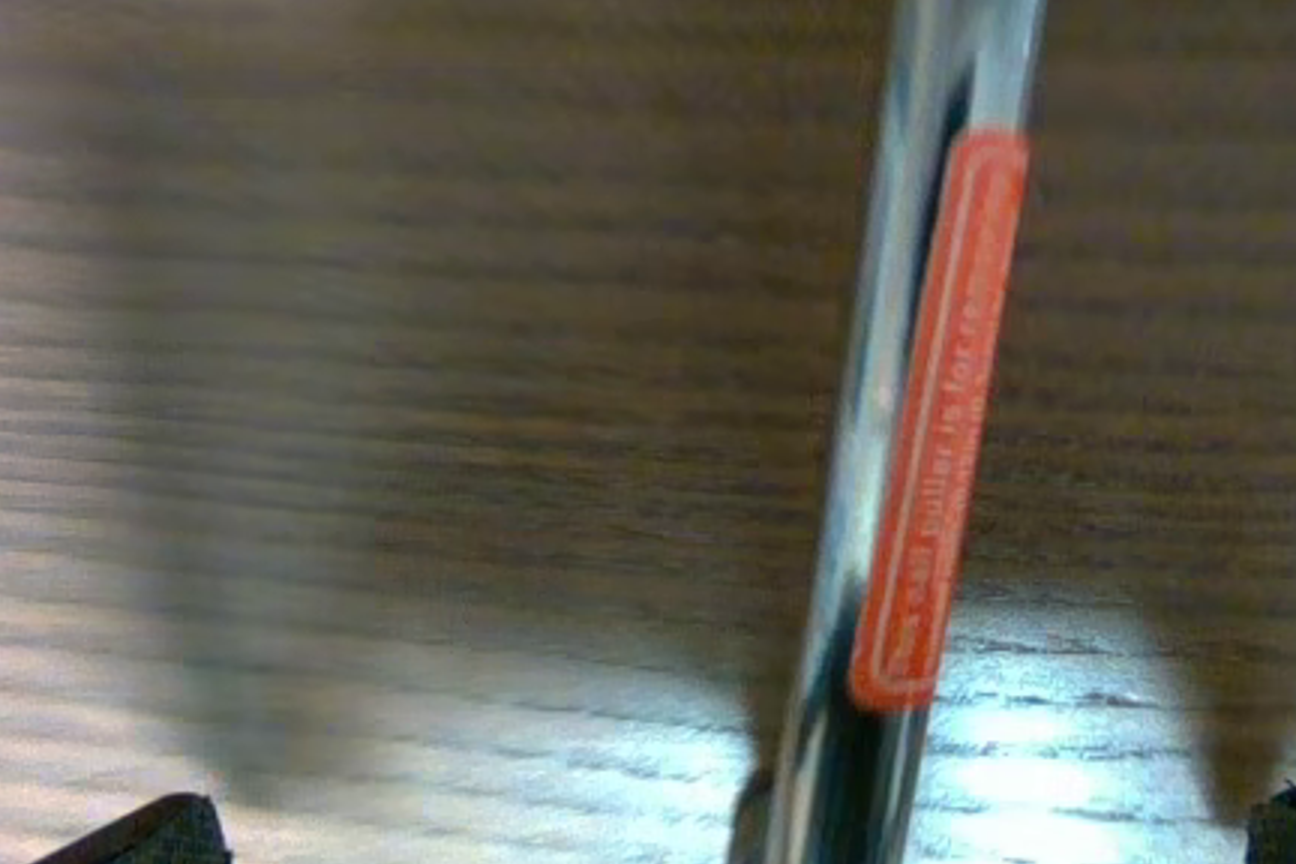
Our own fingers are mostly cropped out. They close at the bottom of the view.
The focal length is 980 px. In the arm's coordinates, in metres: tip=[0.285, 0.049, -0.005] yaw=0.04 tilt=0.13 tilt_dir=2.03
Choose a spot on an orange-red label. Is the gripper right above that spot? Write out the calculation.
Orange-red label: at (955, 334)
Spot straight below the gripper: (756, 841)
Offset right in the picture ≈ 0.013 m
Offset up in the picture ≈ 0.054 m
Picture right, in the arm's axes = (cos(yaw), sin(yaw)) = (cos(0.04), sin(0.04)) = (0.999, 0.040)
Picture up, in the arm's axes = (-sin(yaw), cos(yaw)) = (-0.040, 0.999)
Move = offset right × picture right + offset up × picture up = 0.013 × (0.999, 0.040) + 0.054 × (-0.040, 0.999) = (0.011, 0.054) m
Goal = tip + move = (0.285, 0.049) + (0.011, 0.054) = (0.296, 0.103) m
Distance to move = √(0.011² + 0.054²) = 0.055 m
Lined up (within 0.02 m)? 0.055 ≥ 0.02, so no
